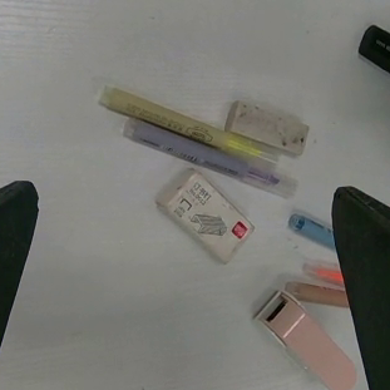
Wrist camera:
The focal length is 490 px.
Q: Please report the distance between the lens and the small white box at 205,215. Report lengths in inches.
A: It's roughly 11.4 in from the lens.
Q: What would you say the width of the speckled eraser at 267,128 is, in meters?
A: Best guess: 0.023 m.
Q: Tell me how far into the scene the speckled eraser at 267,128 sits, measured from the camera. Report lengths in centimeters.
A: Looks like 31.0 cm.
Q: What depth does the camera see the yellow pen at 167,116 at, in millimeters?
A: Looks like 288 mm.
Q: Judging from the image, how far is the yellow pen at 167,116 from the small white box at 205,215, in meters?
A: Roughly 0.062 m in a straight line.
